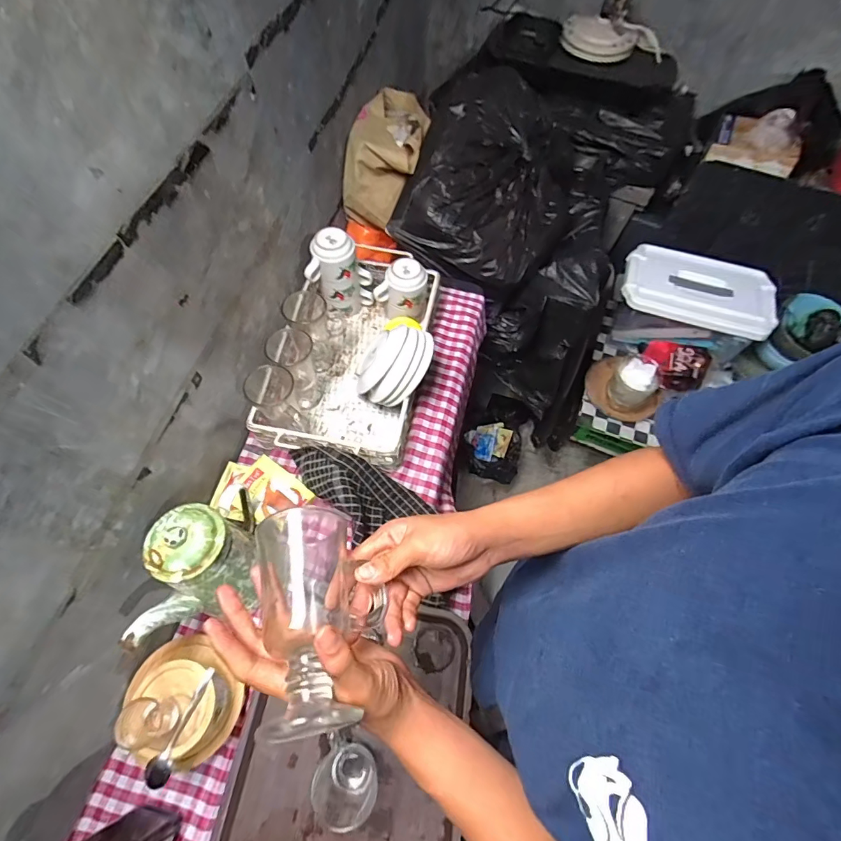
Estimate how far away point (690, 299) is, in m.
1.189
